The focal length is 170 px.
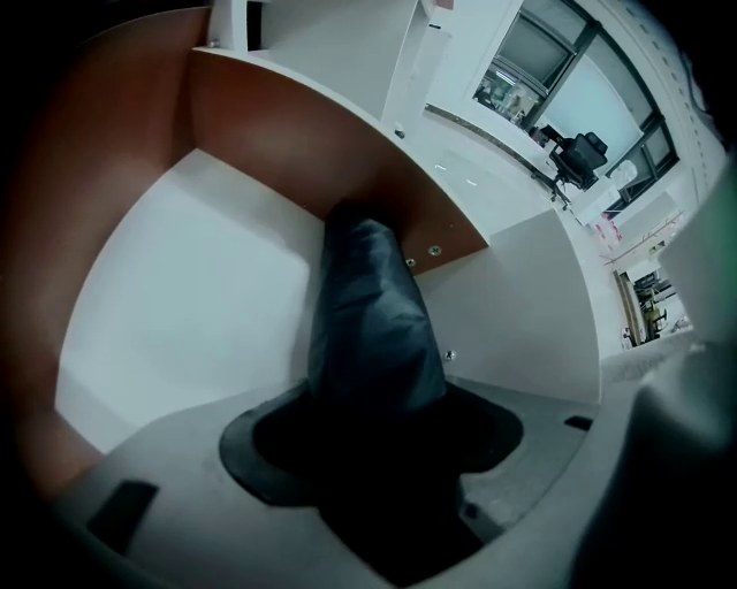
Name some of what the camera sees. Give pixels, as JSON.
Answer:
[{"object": "dark folded umbrella", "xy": [371, 312]}]

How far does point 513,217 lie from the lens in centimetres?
80.3
